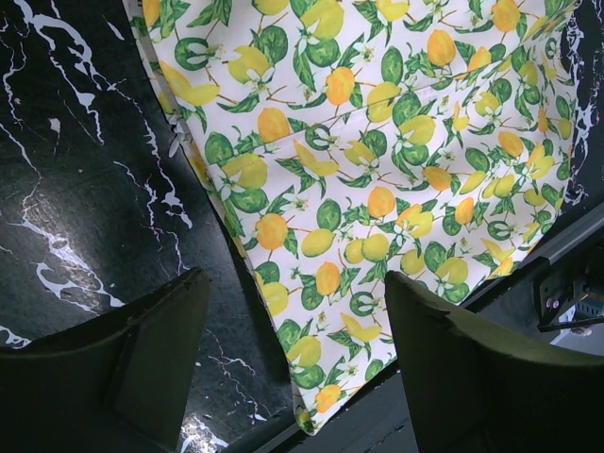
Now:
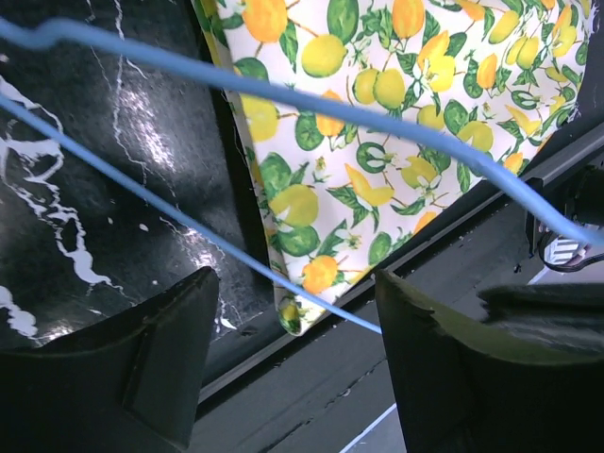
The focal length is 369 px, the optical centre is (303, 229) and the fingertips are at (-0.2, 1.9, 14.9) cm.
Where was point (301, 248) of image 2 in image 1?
[311, 382]
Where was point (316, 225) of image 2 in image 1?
[321, 363]
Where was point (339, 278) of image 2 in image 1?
[342, 395]
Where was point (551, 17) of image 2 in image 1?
[521, 159]
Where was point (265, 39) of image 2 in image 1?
[273, 246]
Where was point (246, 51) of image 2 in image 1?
[262, 259]
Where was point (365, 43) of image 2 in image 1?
[349, 227]
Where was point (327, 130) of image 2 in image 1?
[326, 291]
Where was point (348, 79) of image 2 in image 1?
[339, 250]
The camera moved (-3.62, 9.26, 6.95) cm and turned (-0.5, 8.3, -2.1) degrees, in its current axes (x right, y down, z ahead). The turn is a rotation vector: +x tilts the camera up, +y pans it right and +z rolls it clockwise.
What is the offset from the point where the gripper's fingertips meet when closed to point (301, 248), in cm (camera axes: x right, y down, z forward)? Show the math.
In image 1: (311, 382)
Lens distortion: small
Corrected for the turn = (311, 382) rotated by (0.5, -8.3, 2.1) degrees = (252, 379)
Parallax in y = 379 − 248 = 131 px
Pixels from centre = 379 − 229 = 150 px
Depth = (focal length × move down − pixels from centre × move ahead) / parallax = (369 × 9.26 − 150 × 6.95) / 131 = (3416.94 − 1042.5) / 131 = 2374.44 / 131 = 18.1 cm
Right of the camera = (x − centre x) × depth / focal length = (301 − 303) × 18.1 / 369 = -0.1 cm
Down from the camera = (y − centre y) × depth / focal length = (248 − 229) × 18.1 / 369 = 0.9 cm
Offset = (right, down, depth) − fingertips = (-0.1, 0.9, 18.1) − (-0.2, 1.9, 14.9) = (0.1, -1.0, 3.2) cm
If I closed now, would that point be between the fingertips? no
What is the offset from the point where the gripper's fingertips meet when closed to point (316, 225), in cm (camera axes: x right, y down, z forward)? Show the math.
In image 1: (321, 363)
Lens distortion: small
Corrected for the turn = (321, 363) rotated by (0.5, -8.3, 2.1) degrees = (263, 360)
Parallax in y = 360 − 225 = 135 px
Pixels from centre = 360 − 229 = 131 px
Depth = (focal length × move down − pixels from centre × move ahead) / parallax = (369 × 9.26 − 131 × 6.95) / 135 = (3416.94 − 910.45) / 135 = 2506.49 / 135 = 18.6 cm
Right of the camera = (x − centre x) × depth / focal length = (316 − 303) × 18.6 / 369 = 0.7 cm
Down from the camera = (y − centre y) × depth / focal length = (225 − 229) × 18.6 / 369 = -0.2 cm
Offset = (right, down, depth) − fingertips = (0.7, -0.2, 18.6) − (-0.2, 1.9, 14.9) = (0.9, -2.1, 3.7) cm
If I closed now, would that point be between the fingertips? no
